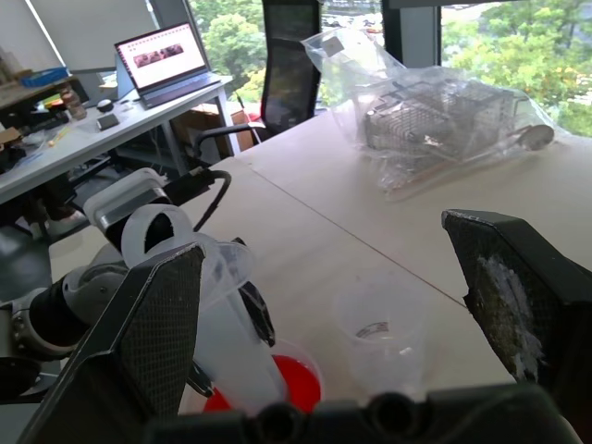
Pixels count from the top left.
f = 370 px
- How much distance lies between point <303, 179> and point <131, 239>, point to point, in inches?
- 19 in
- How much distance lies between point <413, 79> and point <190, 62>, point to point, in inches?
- 54 in
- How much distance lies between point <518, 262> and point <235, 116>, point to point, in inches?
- 73 in
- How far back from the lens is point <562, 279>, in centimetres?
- 6 cm
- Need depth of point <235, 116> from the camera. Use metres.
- 1.83 m
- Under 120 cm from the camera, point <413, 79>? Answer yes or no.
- yes
